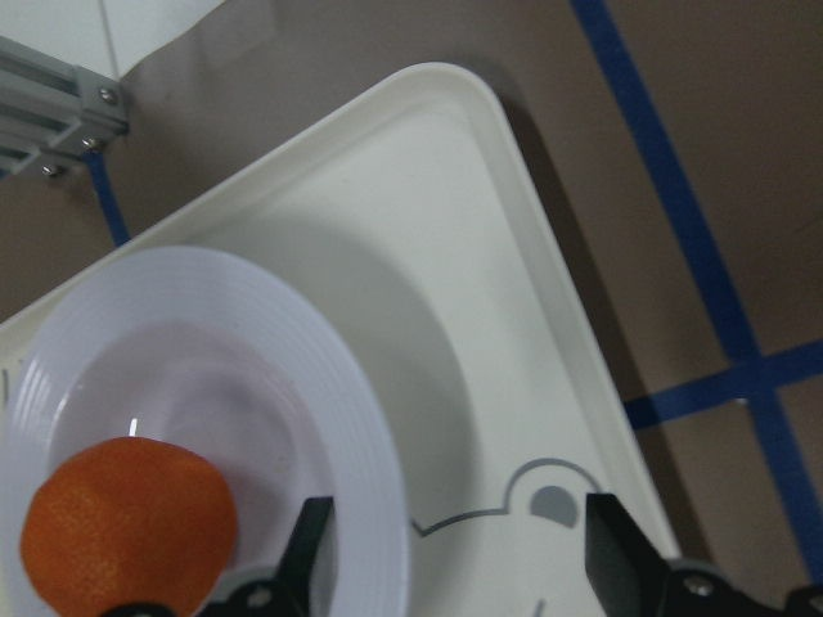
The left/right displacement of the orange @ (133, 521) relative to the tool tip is 4.4 inches to the left.
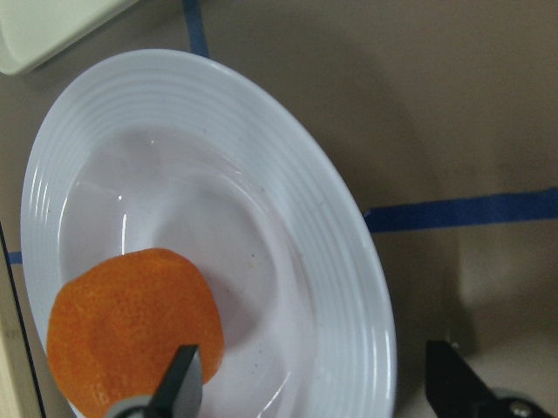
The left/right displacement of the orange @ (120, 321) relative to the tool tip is 2.9 inches to the left.
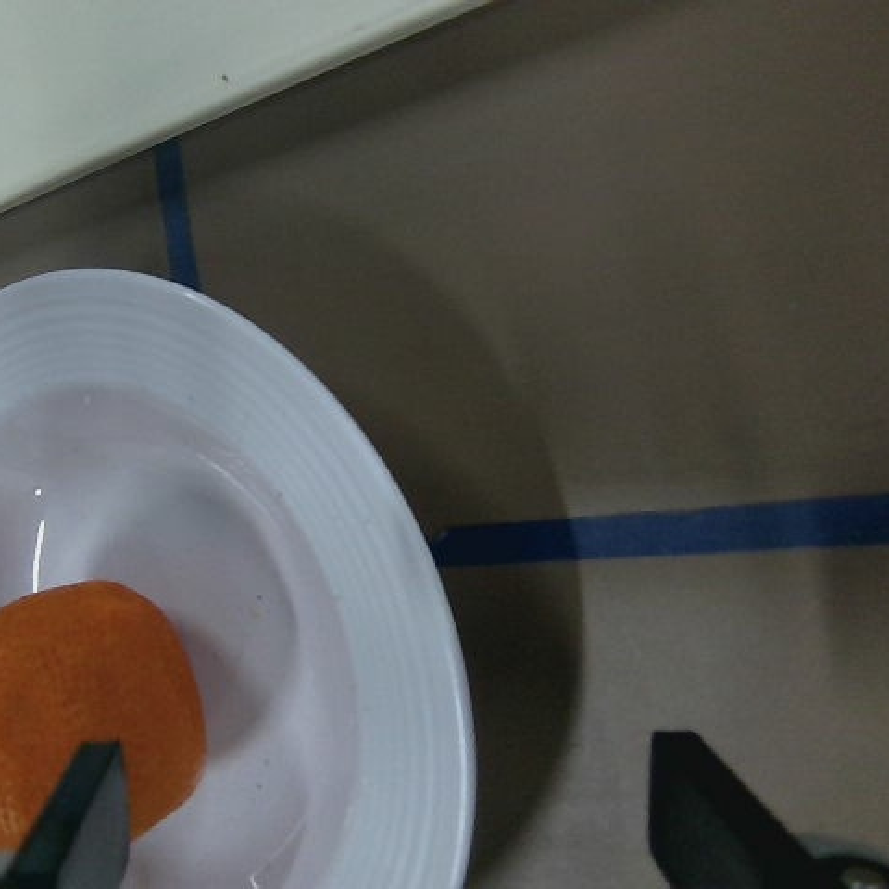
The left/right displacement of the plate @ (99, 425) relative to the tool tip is 3.0 inches to the left.
